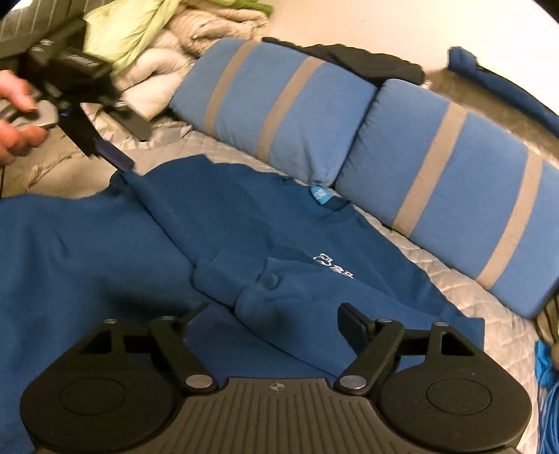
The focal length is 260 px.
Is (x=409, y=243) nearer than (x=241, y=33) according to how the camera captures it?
Yes

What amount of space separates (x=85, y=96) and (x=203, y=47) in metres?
0.742

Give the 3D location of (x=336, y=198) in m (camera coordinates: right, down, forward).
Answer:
(0.114, -0.086, 0.492)

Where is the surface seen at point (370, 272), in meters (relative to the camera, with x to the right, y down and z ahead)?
(0.136, 0.041, 0.362)

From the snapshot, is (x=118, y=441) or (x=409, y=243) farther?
(x=409, y=243)

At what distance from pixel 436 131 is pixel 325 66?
30.6 centimetres

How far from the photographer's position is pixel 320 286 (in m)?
0.270

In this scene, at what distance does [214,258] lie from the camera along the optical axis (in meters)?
0.290

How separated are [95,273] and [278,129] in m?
0.504

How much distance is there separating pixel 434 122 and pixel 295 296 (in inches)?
17.74

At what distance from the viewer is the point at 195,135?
2.289ft

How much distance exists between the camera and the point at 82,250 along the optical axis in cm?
22.1

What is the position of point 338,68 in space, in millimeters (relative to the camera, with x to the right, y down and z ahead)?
(149, -425, 520)

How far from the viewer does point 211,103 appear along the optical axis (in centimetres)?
63.7

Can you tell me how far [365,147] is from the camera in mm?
503

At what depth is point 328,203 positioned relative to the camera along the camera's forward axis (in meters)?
0.492

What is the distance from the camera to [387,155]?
0.476 meters

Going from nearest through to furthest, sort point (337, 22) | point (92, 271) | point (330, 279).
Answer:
1. point (92, 271)
2. point (330, 279)
3. point (337, 22)

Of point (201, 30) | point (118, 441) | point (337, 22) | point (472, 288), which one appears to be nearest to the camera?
point (118, 441)

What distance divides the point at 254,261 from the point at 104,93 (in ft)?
0.789

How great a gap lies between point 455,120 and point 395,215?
0.246m

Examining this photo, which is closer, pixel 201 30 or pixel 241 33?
pixel 201 30

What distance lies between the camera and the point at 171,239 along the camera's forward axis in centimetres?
29.9
